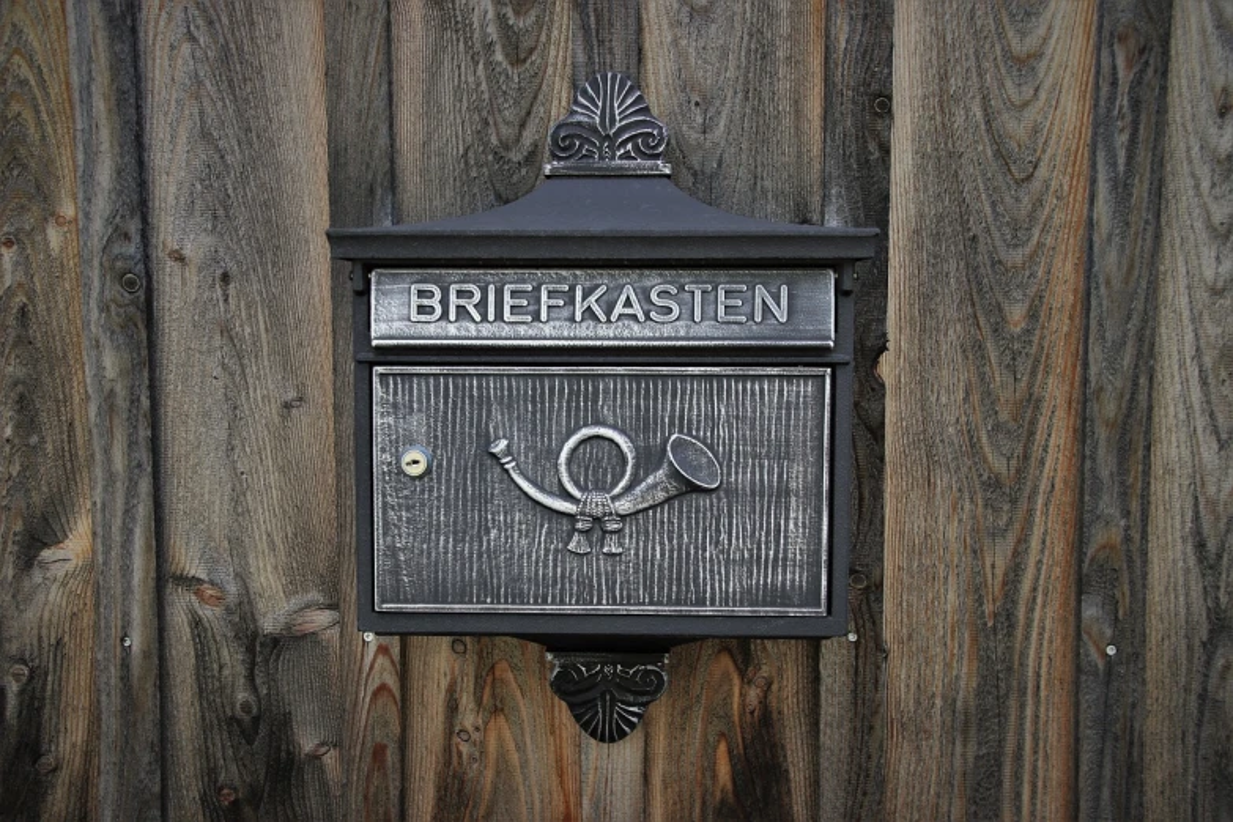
Of the nameplate and the mailbox roof, the bigger one in real life is the mailbox roof.
The overall length of the mailbox front panel works out to 315 mm.
The segment joining the mailbox front panel @ (618, 479) and the hunting horn ornament @ (619, 496) has a length of 12 mm.
The distance from the camera to the hunting horn ornament is 953 mm.
